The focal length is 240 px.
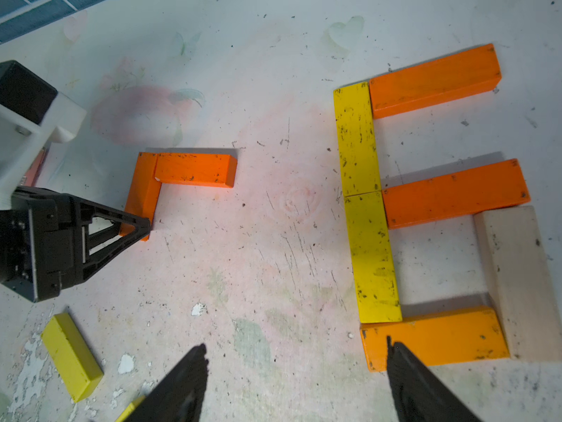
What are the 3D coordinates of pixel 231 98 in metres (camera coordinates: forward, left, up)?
(0.267, 0.054, 0.115)

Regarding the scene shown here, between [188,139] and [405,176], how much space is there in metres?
0.229

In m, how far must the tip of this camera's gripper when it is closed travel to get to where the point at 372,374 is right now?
0.121

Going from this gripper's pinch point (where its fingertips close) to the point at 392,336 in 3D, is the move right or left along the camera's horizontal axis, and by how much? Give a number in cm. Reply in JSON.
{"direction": "right", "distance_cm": 7.5}

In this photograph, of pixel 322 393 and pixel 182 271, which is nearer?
pixel 322 393

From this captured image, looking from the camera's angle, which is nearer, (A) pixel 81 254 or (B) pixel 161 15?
(A) pixel 81 254

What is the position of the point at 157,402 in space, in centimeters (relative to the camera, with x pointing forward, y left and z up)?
(6.6, 3.4, -5.0)

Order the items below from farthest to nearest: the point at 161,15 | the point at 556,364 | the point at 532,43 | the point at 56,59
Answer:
the point at 56,59 > the point at 161,15 > the point at 532,43 > the point at 556,364

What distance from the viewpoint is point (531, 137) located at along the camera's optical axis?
0.549ft

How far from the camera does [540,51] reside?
0.575ft

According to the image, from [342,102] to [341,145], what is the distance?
37mm

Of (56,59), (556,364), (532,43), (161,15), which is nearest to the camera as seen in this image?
(556,364)

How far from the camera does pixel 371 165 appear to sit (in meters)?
0.188

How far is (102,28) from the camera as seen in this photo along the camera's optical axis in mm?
374

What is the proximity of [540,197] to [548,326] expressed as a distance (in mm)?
80

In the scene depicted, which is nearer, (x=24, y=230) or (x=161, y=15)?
(x=24, y=230)

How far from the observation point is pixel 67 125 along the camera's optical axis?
7.84 inches

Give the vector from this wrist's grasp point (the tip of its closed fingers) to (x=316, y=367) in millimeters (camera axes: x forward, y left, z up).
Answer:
(95, -24, -65)

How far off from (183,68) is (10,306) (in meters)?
0.381

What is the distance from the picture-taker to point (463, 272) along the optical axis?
16.6 centimetres

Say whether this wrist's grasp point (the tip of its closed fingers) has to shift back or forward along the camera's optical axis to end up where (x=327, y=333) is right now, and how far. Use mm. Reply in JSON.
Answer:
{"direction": "forward", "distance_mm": 97}

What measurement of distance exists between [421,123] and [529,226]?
10.0 cm

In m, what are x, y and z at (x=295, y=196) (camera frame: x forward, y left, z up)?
(0.221, -0.015, 0.012)

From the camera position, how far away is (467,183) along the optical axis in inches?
6.45

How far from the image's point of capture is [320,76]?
0.235m

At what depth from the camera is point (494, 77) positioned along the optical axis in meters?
0.170

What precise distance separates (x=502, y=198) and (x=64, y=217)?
312mm
